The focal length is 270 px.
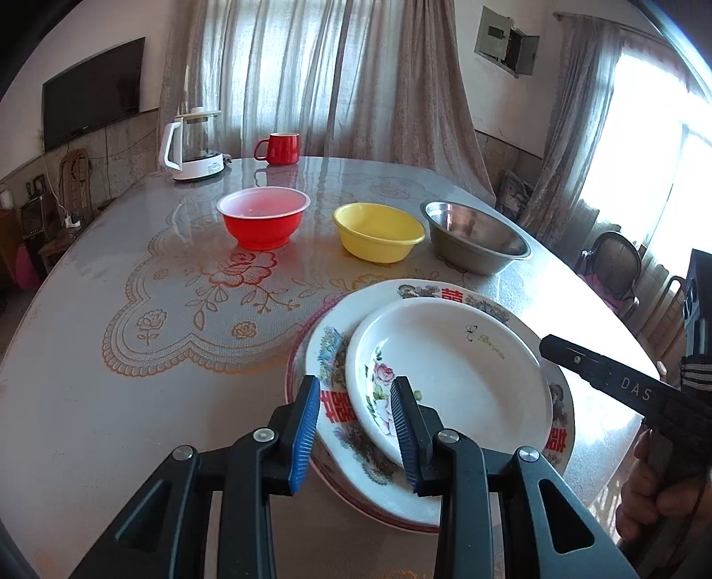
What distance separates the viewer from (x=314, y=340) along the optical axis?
162 mm

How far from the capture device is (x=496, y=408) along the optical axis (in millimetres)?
172

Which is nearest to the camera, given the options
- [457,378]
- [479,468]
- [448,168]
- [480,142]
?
[479,468]

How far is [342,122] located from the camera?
60.11 inches

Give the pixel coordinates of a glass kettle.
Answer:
[194,145]

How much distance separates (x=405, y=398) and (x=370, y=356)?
0.264 feet

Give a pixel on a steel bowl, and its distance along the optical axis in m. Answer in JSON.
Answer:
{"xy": [476, 236], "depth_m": 0.392}

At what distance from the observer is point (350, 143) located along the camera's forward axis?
1639 mm

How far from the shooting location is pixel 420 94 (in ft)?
4.474

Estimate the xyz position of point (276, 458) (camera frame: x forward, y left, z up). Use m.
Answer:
(0.070, 0.023, -0.043)

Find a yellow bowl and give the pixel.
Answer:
(378, 232)

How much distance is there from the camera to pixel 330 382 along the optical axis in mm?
146

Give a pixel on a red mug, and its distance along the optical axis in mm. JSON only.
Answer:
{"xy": [278, 148], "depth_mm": 602}

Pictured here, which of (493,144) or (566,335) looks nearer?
(566,335)

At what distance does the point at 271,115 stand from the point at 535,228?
91.21 inches

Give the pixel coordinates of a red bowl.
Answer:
(264,217)

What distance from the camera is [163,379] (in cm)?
16.7

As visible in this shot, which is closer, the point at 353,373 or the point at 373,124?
the point at 353,373

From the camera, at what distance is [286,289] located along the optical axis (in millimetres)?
265

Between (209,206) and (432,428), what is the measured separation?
0.478 m

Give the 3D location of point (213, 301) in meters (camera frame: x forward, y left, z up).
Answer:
(0.237, 0.134, 0.009)

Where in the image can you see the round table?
(111, 401)

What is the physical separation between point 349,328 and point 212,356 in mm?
111
